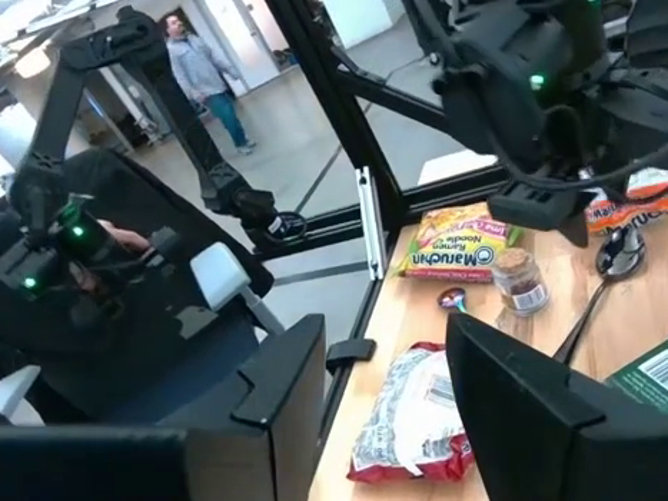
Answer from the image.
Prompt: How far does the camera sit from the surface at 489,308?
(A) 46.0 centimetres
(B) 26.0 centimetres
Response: A

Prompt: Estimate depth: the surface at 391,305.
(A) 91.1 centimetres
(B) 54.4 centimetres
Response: B

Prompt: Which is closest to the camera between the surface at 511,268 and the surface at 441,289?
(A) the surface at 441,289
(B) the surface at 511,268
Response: B

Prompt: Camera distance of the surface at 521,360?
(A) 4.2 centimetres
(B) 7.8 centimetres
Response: B

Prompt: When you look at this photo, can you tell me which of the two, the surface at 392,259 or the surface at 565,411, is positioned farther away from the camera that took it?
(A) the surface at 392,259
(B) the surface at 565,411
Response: A

